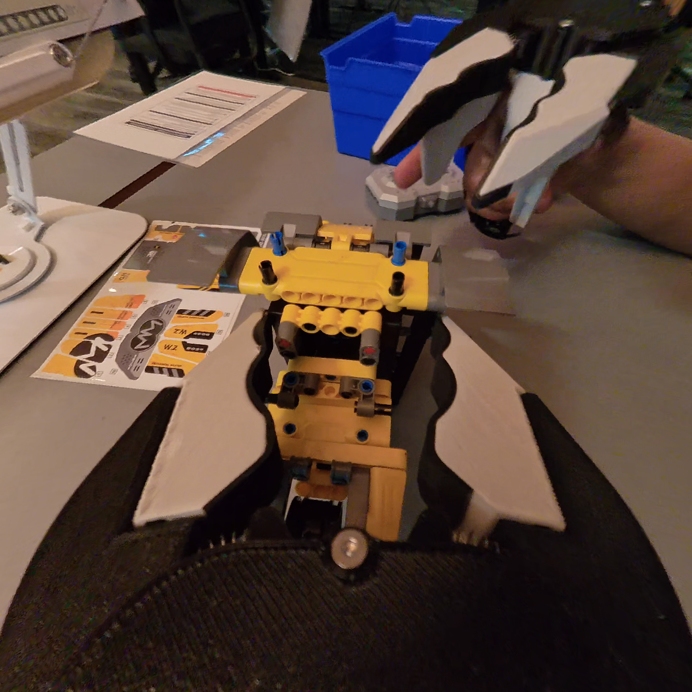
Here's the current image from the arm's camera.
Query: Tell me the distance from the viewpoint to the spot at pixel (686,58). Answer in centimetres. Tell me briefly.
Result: Seen from the camera, the spot at pixel (686,58) lies at a depth of 283.2 centimetres.
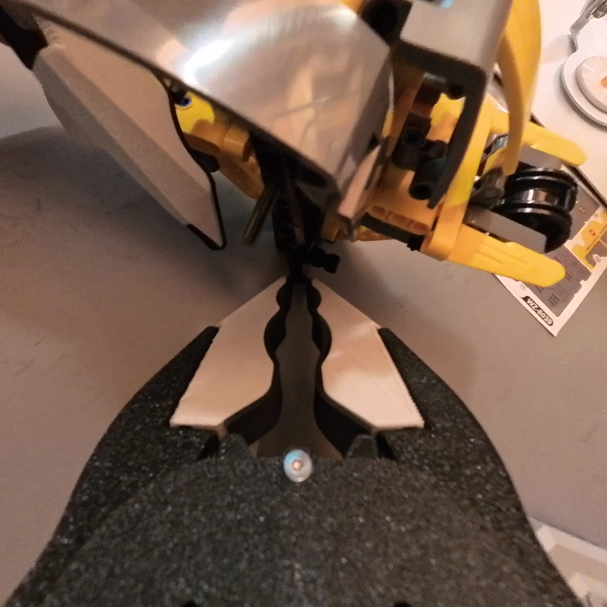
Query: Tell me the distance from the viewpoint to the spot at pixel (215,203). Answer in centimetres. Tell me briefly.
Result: Seen from the camera, the spot at pixel (215,203) lies at a depth of 9.3 centimetres.
